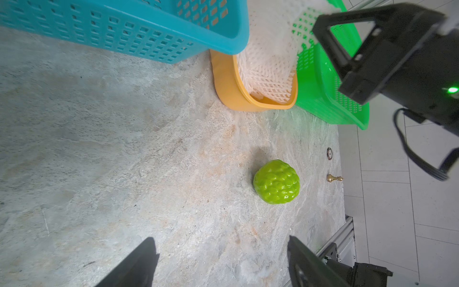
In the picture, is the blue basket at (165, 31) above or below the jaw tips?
above
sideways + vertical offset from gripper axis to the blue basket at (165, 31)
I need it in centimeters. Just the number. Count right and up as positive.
-4.3, 10.8
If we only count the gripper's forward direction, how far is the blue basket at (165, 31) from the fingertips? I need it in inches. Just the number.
3.2
